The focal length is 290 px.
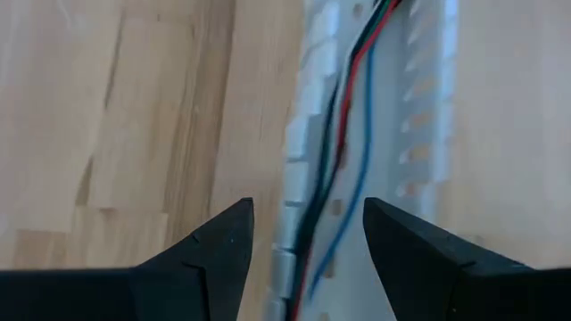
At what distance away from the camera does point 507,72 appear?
14.9 centimetres

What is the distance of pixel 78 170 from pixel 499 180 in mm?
204

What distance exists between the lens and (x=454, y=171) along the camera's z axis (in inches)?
5.55

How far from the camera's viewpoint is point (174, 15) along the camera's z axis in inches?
5.78

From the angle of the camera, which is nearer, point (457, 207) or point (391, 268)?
point (391, 268)

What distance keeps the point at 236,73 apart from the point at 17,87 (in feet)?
0.351

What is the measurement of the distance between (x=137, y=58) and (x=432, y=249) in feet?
0.497

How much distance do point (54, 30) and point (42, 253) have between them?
109 millimetres

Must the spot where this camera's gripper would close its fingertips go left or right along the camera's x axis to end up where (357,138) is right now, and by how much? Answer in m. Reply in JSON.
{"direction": "right", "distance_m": 0.023}

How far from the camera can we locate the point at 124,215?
13.4 cm

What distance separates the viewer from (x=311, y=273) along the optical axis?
5.11 inches

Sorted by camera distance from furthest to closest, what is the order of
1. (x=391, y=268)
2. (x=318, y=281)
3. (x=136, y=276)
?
(x=318, y=281)
(x=391, y=268)
(x=136, y=276)

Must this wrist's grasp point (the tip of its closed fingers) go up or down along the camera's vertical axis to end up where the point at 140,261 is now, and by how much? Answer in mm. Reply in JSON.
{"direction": "down", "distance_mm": 26}

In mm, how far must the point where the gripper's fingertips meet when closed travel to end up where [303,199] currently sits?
24

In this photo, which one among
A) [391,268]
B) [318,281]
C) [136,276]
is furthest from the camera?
[318,281]

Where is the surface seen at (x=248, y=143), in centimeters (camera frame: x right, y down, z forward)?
(-1.9, -1.0, 14.0)

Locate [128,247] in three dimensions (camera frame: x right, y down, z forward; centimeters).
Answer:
(-7.3, 3.9, 13.2)

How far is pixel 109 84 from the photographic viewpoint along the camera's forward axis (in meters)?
0.141

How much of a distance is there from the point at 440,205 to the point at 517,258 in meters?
0.044

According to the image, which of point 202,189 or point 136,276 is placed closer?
point 136,276

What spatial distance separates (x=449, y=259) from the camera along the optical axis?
0.062 metres

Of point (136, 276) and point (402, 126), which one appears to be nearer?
point (136, 276)

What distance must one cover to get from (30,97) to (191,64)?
0.259ft

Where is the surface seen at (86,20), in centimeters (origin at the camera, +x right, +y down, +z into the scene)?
(-10.2, -7.3, 14.5)

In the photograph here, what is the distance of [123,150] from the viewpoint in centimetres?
13.7

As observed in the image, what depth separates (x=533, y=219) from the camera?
0.457 feet

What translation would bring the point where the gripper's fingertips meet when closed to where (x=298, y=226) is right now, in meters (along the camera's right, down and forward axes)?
(-0.005, 0.009, 0.022)
